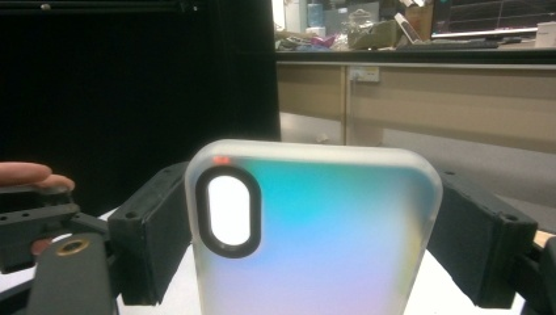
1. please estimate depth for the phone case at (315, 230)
Somewhere near 3.2in.
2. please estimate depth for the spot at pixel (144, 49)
Somewhere near 46.2in.
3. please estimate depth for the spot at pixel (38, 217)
Somewhere near 7.1in.
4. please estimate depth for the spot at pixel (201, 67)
Somewhere near 55.2in.
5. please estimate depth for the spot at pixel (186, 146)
Somewhere near 55.9in.
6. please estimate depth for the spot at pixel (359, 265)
Somewhere near 3.4in.
